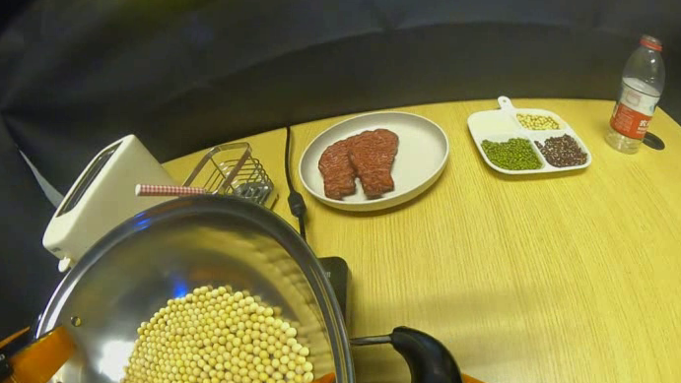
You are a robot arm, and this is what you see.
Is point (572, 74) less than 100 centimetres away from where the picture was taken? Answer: Yep
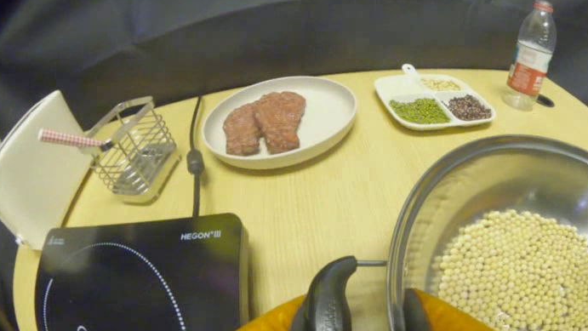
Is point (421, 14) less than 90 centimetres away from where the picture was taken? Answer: Yep
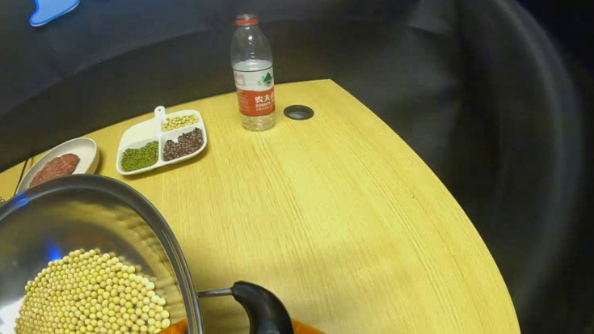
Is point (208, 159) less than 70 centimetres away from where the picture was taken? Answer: Yep
